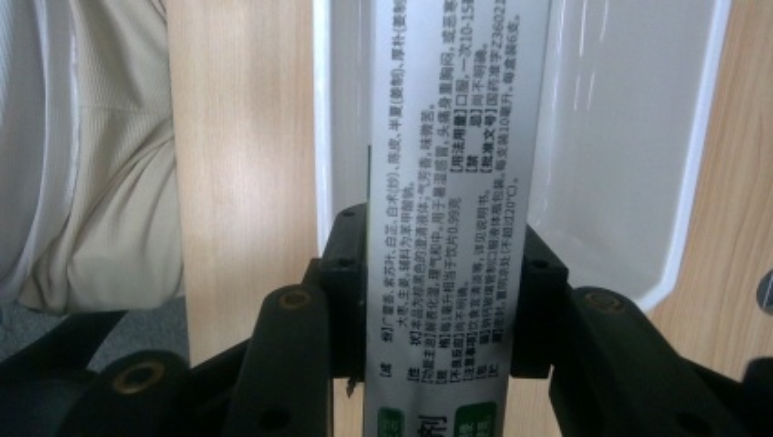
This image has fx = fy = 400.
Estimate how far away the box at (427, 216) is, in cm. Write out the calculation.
Actual size ≈ 2.8 cm
Opposite edges: (368, 215), (526, 220)
Size in the image = √((526 - 368)² + (220 - 215)²) = 158 px
Distance from the camera = focal length · actual size / size in the image = 400 · 2.8 / 158 = 7.1 cm
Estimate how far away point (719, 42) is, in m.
0.299
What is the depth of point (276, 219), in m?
0.315
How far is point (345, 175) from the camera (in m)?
0.308
